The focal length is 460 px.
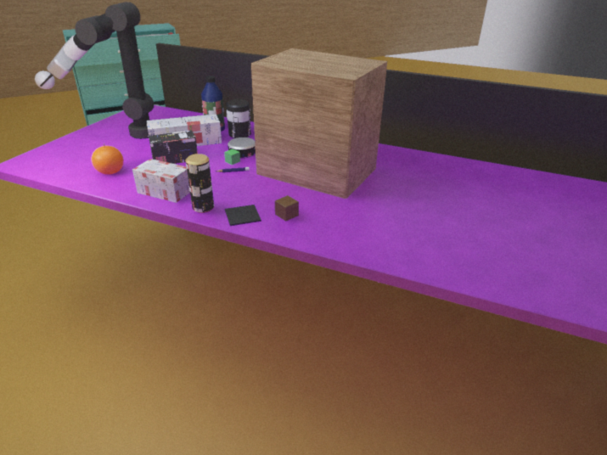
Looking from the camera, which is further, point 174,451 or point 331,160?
point 174,451

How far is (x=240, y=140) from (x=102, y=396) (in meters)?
0.911

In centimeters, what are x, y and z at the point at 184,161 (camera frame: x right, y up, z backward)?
(-34.7, 19.2, -132.7)

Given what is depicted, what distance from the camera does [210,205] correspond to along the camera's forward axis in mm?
1093

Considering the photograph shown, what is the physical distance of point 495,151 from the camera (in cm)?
148.1

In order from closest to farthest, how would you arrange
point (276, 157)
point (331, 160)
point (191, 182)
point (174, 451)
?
point (191, 182)
point (331, 160)
point (276, 157)
point (174, 451)

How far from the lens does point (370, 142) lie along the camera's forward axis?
120.3cm

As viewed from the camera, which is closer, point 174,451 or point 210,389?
point 174,451

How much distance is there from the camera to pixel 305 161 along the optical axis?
116.7cm

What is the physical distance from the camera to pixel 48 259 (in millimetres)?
2018

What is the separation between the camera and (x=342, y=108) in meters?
1.042

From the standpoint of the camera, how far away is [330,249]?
3.213 feet

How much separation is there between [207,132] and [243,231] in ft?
1.690

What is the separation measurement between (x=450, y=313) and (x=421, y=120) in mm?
754

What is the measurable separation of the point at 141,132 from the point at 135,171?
373mm

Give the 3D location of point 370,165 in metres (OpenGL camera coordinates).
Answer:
(0.185, 0.172, -1.257)

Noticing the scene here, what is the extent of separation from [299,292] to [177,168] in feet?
2.875

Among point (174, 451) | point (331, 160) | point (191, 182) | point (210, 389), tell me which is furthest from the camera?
point (210, 389)

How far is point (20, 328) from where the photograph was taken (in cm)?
167.1

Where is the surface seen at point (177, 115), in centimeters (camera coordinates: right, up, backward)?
(-45.8, 40.7, -165.5)

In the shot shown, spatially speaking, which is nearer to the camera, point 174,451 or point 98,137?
point 174,451

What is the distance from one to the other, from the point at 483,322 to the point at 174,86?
5.031 ft

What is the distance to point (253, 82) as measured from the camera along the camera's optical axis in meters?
1.129
